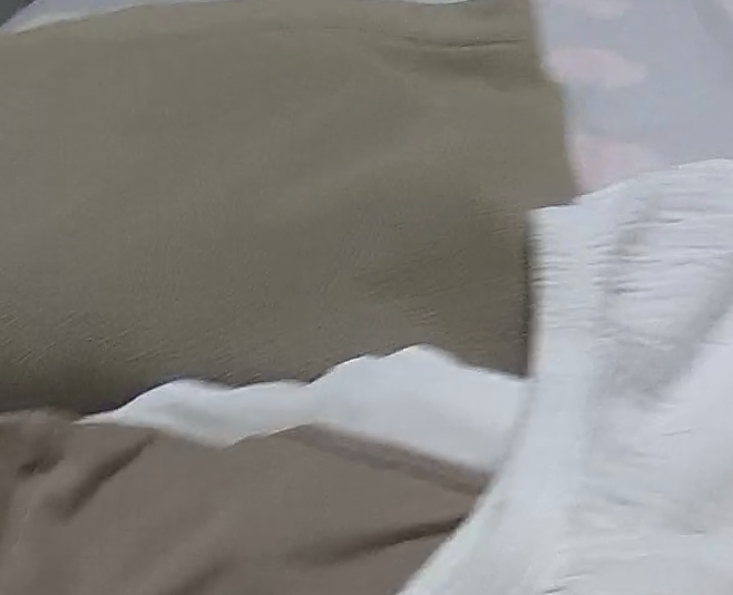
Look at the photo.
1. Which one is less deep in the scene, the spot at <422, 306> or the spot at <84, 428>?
spot at <84, 428>
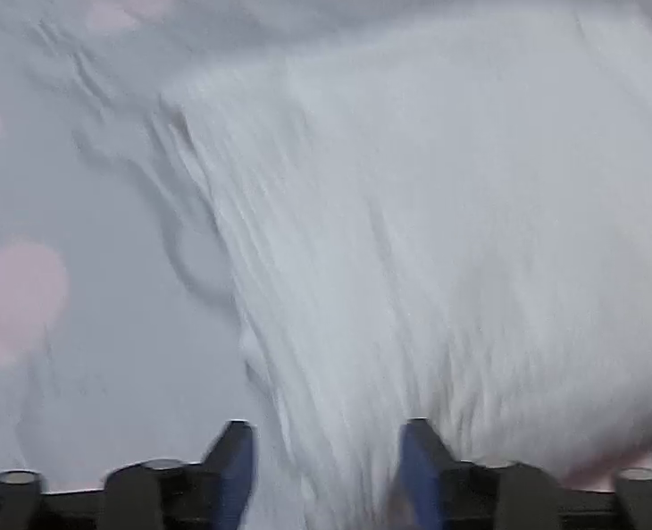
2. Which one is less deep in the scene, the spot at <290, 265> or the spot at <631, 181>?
spot at <290, 265>
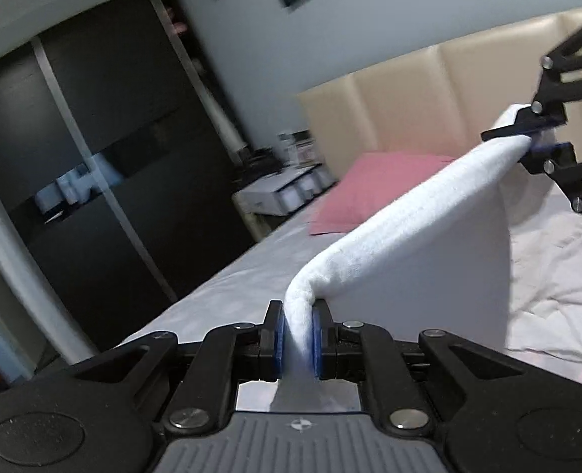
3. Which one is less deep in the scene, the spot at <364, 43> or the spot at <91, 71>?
spot at <364, 43>
